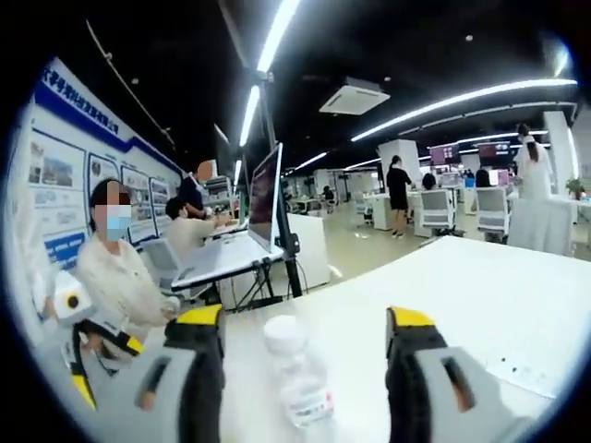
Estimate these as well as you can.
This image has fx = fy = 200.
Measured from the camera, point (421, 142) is 456.3 centimeters away.
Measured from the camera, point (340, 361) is 25.6 centimeters away.
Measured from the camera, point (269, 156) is 48.5 centimeters away.
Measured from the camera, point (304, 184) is 545.8 centimeters away.
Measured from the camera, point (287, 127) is 395.0 centimeters away.
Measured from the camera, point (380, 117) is 365.3 centimeters away.
